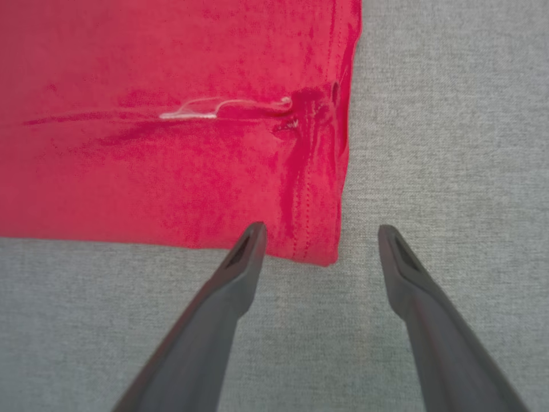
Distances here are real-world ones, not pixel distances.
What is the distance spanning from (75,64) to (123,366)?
0.165 meters

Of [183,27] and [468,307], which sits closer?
[468,307]

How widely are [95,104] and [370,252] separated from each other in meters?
0.163

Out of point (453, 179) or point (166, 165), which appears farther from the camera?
point (166, 165)

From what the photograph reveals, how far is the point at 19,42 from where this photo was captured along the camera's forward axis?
0.176 meters

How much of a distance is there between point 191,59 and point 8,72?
11.5 cm

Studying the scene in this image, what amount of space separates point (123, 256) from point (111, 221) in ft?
0.062

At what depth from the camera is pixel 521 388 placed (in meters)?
0.112

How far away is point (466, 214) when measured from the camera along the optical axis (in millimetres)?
121

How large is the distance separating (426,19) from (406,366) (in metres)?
0.174

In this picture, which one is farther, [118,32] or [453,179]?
[118,32]

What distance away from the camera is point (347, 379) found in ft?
0.418

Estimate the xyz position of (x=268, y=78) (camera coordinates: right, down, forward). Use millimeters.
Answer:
(-3, -64, 141)

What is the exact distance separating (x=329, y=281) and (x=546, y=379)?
0.110 metres

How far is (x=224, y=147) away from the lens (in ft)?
0.463

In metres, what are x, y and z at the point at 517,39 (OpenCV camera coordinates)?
(0.125, -0.086, 0.125)

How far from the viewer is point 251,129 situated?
0.139 m

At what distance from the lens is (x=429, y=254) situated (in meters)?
0.123

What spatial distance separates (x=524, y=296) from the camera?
0.372 ft

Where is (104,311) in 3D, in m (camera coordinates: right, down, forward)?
(-0.086, 0.054, 0.153)

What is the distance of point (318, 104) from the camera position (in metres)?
0.127
